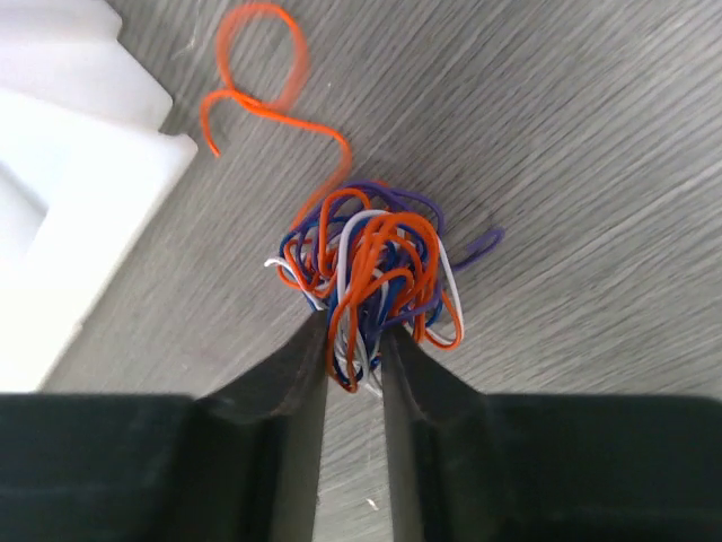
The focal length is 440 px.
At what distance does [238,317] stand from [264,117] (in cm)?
9.2

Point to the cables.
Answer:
(367,265)

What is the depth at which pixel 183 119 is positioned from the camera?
0.164 m

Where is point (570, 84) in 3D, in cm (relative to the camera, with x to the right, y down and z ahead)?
(5.6, -5.0, 11.9)

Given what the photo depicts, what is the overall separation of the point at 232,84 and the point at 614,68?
0.117 meters

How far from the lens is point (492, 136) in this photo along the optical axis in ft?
0.430

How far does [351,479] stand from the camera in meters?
0.229

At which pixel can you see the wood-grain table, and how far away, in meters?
(564, 136), 0.125 meters

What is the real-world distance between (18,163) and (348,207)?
160 mm

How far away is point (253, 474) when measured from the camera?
0.150ft

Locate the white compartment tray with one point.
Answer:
(68,169)

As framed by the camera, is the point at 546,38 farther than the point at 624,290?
No

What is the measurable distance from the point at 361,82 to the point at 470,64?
1.31 inches

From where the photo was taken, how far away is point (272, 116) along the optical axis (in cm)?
15.1

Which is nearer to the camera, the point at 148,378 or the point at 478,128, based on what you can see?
the point at 478,128

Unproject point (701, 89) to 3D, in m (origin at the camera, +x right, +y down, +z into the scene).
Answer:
(0.085, -0.045, 0.110)

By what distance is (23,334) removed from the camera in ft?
0.621

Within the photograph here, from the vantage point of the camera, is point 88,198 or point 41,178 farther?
point 41,178

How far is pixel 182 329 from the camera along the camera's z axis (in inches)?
8.63

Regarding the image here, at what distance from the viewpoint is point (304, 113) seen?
0.147 m
